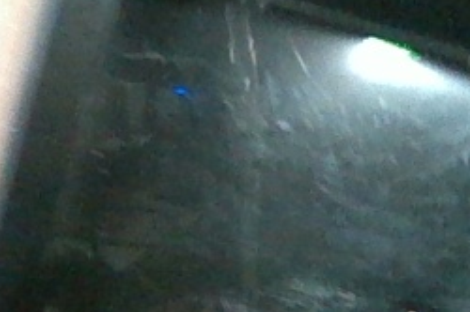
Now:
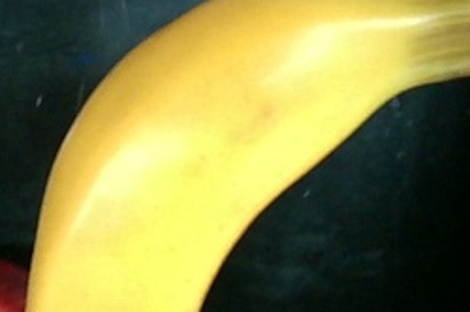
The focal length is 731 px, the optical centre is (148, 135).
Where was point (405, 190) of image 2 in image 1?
out of view
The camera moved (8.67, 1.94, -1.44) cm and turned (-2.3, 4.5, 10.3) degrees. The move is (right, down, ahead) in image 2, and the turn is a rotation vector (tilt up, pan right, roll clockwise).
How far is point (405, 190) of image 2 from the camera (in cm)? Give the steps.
Same point in image 1: out of view, so can't triangulate
Depth by eye: about 32.5 cm
